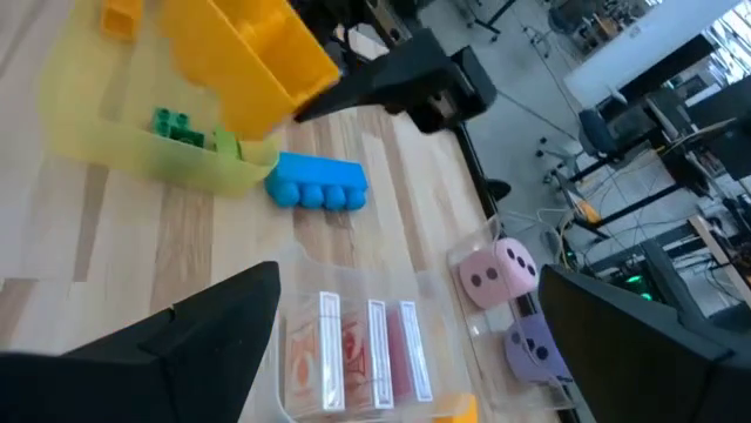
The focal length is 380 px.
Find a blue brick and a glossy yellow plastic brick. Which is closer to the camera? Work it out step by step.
Blue brick: at (313, 182), depth ≈ 43.9 cm
Glossy yellow plastic brick: at (123, 22), depth ≈ 38.6 cm
Depths: 38.6 < 43.9
Closer: glossy yellow plastic brick
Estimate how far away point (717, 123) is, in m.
2.580
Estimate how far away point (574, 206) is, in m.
3.303
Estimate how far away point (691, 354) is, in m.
0.061
